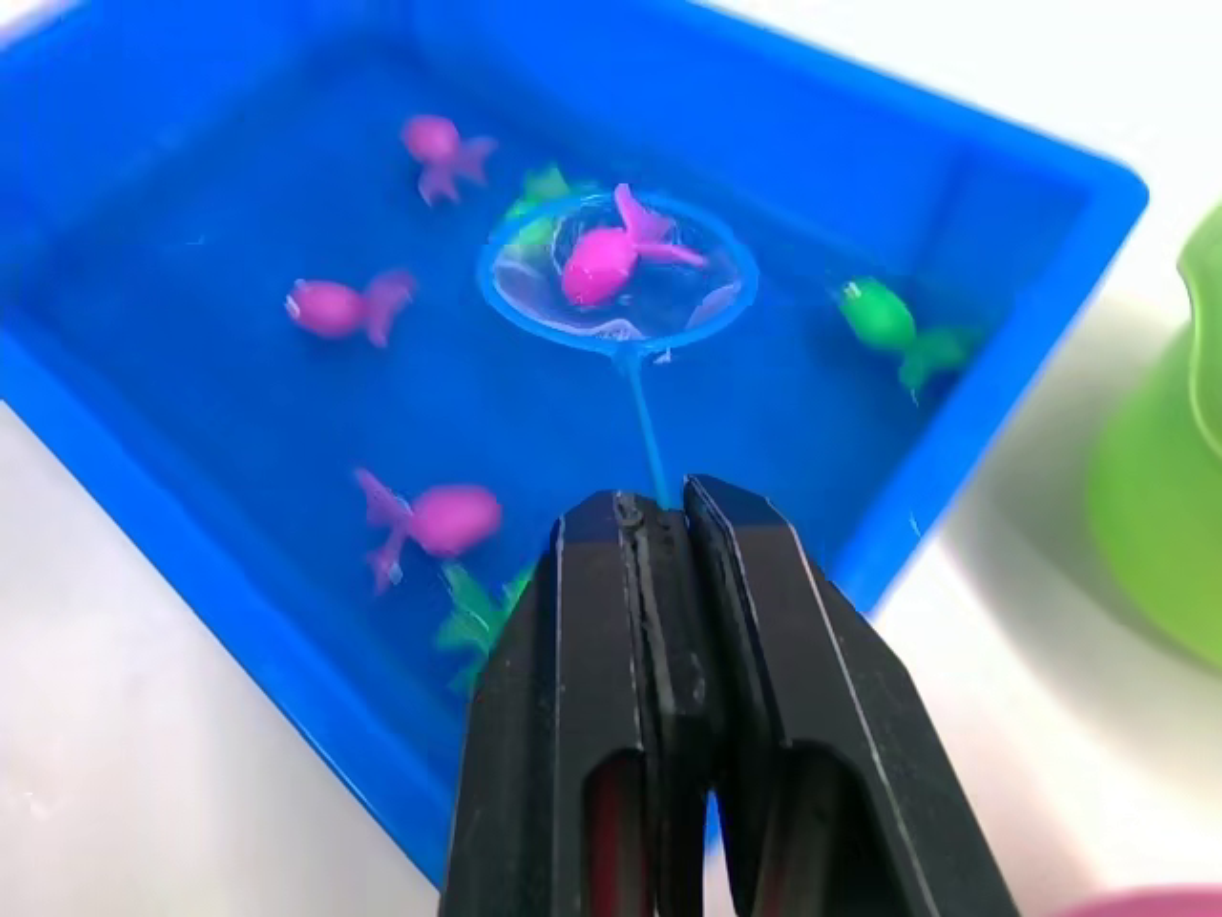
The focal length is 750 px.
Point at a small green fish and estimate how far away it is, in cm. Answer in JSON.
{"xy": [875, 314], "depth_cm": 20.7}
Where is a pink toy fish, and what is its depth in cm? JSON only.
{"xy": [604, 256], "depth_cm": 20.5}
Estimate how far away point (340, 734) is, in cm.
12.0
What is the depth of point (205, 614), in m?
0.133
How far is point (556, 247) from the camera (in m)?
0.215
